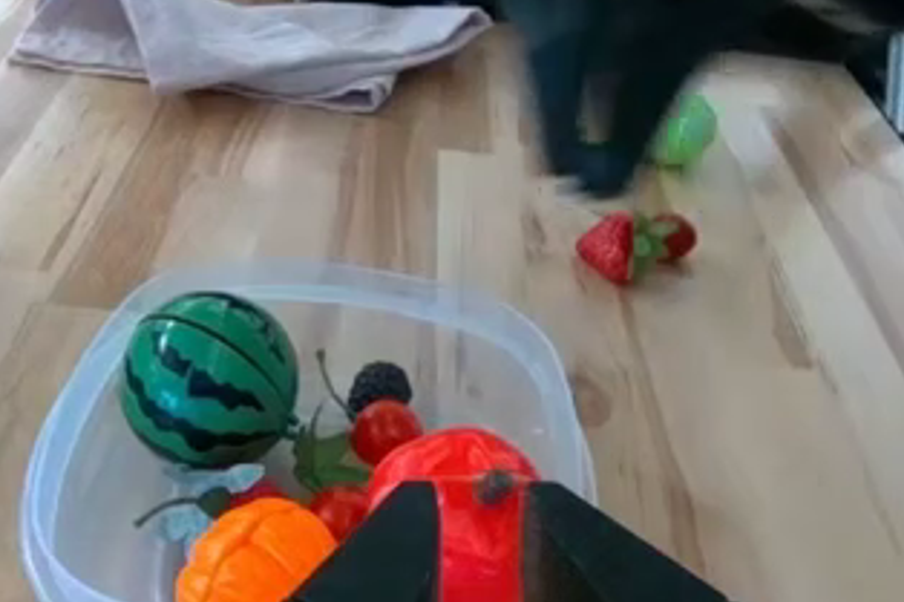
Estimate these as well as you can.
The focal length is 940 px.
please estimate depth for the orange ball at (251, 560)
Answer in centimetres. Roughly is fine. 27 cm.
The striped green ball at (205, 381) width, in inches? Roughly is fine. 2 in.
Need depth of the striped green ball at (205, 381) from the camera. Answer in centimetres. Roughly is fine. 31 cm.
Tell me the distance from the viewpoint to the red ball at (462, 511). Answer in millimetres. 272 mm.
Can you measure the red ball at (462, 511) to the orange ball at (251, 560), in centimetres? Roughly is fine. 6 cm.
